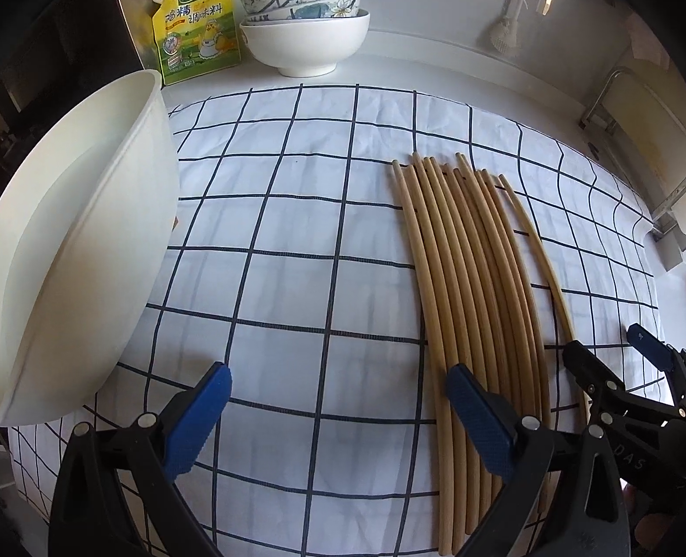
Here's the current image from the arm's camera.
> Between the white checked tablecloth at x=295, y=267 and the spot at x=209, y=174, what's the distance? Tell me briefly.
Just about 104 millimetres.
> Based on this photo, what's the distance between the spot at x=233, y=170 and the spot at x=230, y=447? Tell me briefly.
I get 171 millimetres.
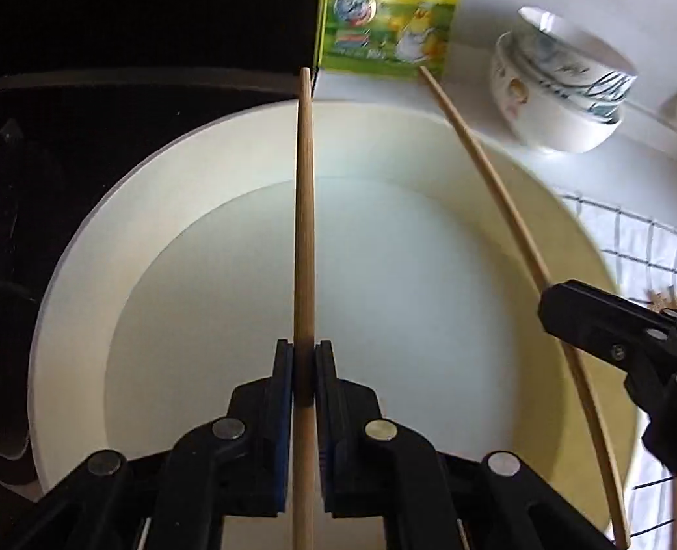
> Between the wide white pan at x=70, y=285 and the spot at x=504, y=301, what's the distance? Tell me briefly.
Just about 239 millimetres.
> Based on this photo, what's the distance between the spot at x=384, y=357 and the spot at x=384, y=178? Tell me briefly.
I get 116 millimetres.
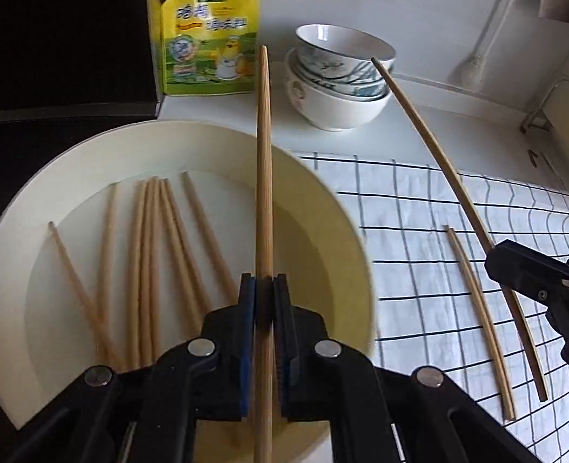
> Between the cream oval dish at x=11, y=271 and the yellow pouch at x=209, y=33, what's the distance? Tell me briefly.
Just about 353 millimetres.
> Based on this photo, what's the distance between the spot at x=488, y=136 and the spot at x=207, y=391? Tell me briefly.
I get 604 millimetres.
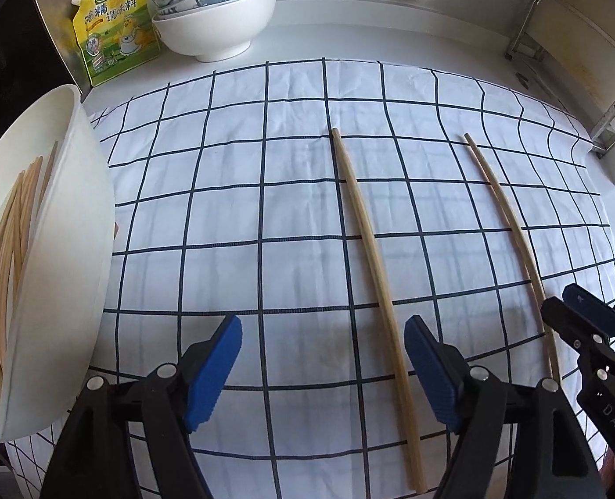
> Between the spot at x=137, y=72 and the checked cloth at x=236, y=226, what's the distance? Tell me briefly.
Just about 311 millimetres.
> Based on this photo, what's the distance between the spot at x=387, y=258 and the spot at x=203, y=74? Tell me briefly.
I get 217 millimetres.
